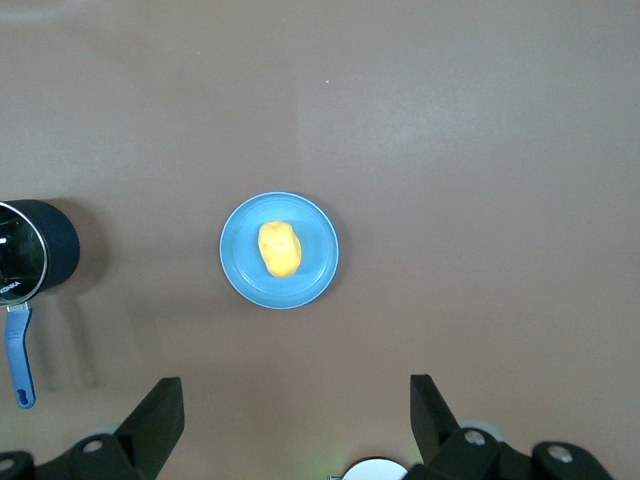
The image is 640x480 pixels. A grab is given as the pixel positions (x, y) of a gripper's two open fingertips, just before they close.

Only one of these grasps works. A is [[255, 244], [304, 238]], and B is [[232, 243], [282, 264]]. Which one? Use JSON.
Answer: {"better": "A", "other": "finger_hits_object"}

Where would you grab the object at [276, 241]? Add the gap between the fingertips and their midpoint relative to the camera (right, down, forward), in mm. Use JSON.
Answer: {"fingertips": [[258, 256], [304, 238]], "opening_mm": 80, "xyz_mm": [-65, 9, 619]}

